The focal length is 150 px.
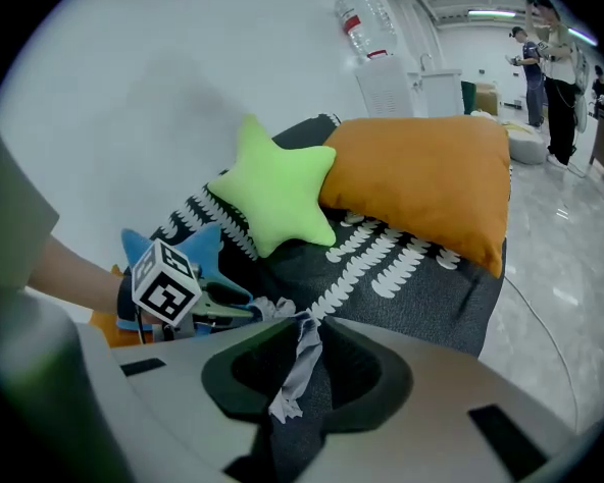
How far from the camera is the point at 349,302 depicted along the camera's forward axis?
271 mm

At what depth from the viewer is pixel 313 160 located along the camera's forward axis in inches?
12.69

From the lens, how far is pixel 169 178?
377mm

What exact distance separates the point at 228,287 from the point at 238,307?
5.3 centimetres

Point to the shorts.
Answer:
(298, 366)

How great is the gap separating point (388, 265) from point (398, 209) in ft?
0.372

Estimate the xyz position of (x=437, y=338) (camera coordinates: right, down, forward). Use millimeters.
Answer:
(209, 154, 167)

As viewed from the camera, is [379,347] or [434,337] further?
[434,337]

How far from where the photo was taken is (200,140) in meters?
0.390

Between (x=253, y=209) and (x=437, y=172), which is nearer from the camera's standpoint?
(x=437, y=172)

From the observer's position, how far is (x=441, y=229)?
0.194m

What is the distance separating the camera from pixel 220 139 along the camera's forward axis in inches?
16.72

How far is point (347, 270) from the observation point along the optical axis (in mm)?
310

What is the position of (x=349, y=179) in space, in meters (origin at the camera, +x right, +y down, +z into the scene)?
(0.101, -0.132, 0.307)

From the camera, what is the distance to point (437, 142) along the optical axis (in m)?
0.195

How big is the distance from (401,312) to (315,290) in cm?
17.2

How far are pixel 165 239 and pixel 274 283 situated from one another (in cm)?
34.4

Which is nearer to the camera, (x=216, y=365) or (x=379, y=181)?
(x=216, y=365)
